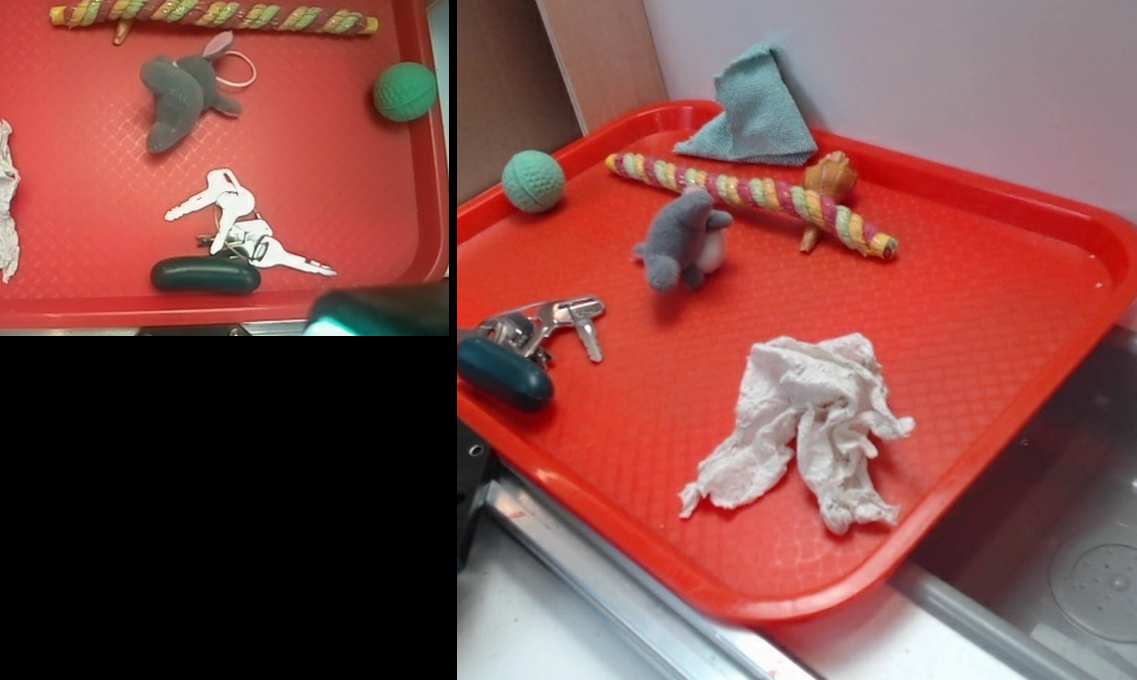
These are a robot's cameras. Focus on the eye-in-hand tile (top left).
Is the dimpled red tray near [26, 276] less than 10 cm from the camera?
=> No.
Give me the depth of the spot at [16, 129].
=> 29.1 cm.
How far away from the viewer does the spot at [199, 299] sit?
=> 28.2 cm.
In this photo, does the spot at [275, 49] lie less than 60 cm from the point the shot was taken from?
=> Yes.
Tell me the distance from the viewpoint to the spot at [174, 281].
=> 27.2 cm.
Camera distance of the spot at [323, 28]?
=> 33.4 cm.
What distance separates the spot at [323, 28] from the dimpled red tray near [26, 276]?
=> 28.9 cm.
